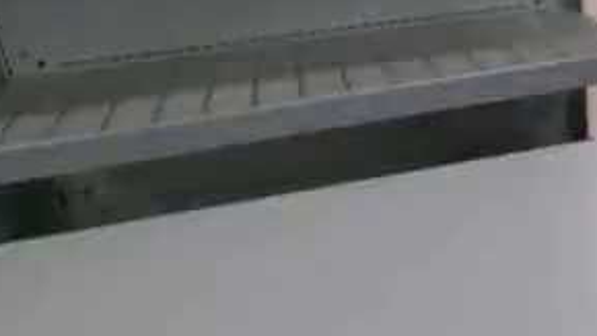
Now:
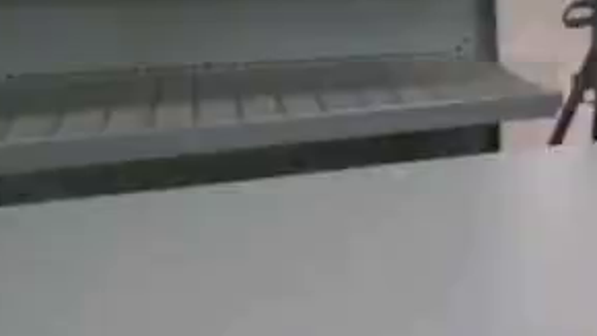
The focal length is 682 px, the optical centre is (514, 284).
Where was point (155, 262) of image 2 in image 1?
[189, 328]
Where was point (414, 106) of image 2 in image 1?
[495, 72]
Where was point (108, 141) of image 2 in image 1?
[162, 132]
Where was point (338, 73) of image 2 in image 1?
[407, 37]
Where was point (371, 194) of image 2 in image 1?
[462, 208]
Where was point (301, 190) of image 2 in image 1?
[373, 205]
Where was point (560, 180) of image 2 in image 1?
out of view
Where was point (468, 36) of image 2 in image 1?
out of view
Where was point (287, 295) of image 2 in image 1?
out of view
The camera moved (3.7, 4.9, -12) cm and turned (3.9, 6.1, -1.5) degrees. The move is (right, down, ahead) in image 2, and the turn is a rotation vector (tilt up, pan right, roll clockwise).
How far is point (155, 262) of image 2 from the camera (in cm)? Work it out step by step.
Same point in image 1: (189, 328)
Lens distortion: small
Without the rotation = (189, 328) rotated by (-3.9, -6.1, 1.5) degrees = (90, 369)
Parallax in y = 369 - 262 = 107 px
Pixels from centre = 369 - 284 = 85 px
Depth = (focal length * move down - pixels from centre * move ahead) / parallax = (682 * 4.9 - 85 * (-12)) / 107 = (3341.8 - (-1020)) / 107 = 4361.8 / 107 = 40.8 cm
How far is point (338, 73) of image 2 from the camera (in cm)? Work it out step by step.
Same point in image 1: (407, 37)
Lens distortion: small
Without the rotation = (407, 37) rotated by (-3.9, -6.1, 1.5) degrees = (340, 80)
Parallax in y = 80 - 73 = 7 px, too small to triangulate
Depth by eye ~ 117.6 cm
